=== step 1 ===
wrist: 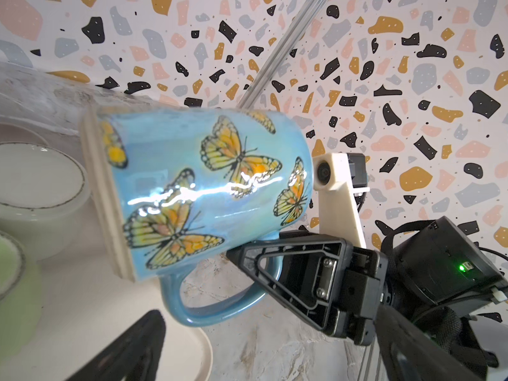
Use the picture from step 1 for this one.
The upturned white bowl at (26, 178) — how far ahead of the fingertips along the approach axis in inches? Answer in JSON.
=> {"result_in": 4.2}
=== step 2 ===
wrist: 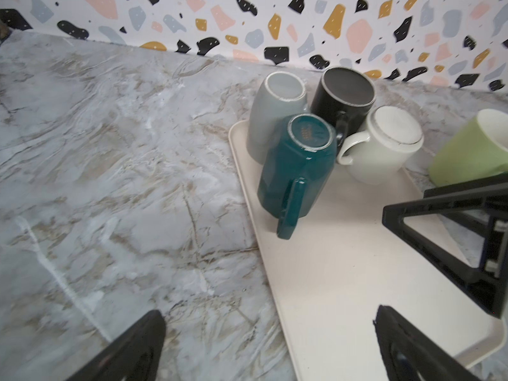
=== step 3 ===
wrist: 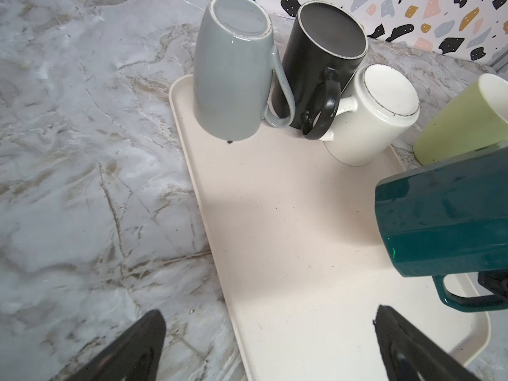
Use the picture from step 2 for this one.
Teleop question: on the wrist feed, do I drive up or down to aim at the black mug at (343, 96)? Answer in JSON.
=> {"result": "up"}
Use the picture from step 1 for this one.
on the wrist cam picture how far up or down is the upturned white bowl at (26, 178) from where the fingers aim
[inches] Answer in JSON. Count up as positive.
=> {"up_in": 0.8}
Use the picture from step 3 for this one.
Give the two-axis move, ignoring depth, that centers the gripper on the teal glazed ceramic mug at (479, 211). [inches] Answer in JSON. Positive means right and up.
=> {"right_in": 5.0, "up_in": 0.9}
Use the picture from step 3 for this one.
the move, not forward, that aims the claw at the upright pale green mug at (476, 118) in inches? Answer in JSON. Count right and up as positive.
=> {"right_in": 9.2, "up_in": 2.2}
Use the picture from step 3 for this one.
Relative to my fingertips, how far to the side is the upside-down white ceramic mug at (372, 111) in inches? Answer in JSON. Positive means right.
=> {"right_in": 4.0}
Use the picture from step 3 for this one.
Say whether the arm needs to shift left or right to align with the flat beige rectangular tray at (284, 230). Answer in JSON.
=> {"result": "right"}
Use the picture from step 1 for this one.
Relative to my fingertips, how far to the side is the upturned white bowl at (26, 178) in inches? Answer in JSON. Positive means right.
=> {"right_in": -8.2}
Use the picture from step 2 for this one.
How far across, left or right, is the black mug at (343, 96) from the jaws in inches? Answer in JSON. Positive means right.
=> {"right_in": 3.6}
